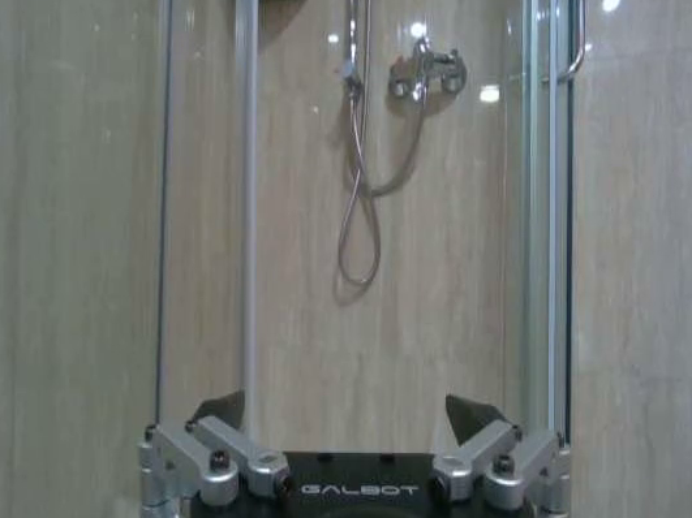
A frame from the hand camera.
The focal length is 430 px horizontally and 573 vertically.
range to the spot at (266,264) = 47.9 in.
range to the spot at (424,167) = 44.9 in.
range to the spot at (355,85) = 44.8 in.
